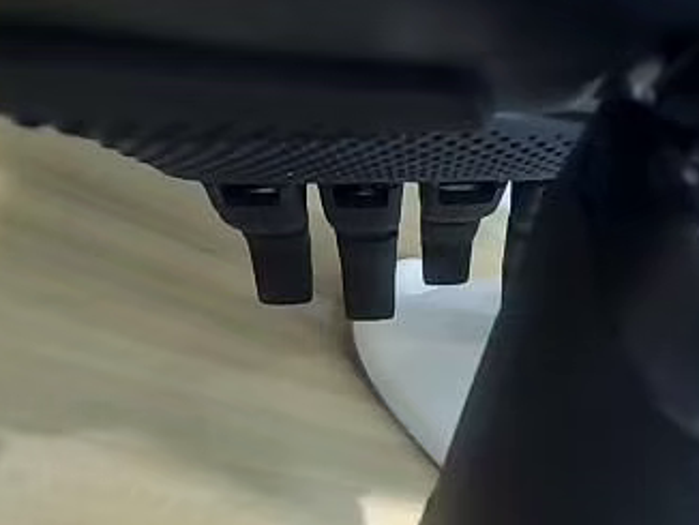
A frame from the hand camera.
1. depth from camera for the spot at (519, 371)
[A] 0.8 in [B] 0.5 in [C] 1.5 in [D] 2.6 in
[D] 2.6 in
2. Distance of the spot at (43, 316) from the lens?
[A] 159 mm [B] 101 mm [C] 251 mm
[A] 159 mm
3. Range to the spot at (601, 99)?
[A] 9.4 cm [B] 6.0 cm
[B] 6.0 cm
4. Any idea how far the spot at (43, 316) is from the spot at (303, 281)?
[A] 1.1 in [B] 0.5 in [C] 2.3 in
[C] 2.3 in
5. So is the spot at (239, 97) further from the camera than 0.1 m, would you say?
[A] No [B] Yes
[A] No
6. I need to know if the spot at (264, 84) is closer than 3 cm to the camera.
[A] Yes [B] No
[B] No
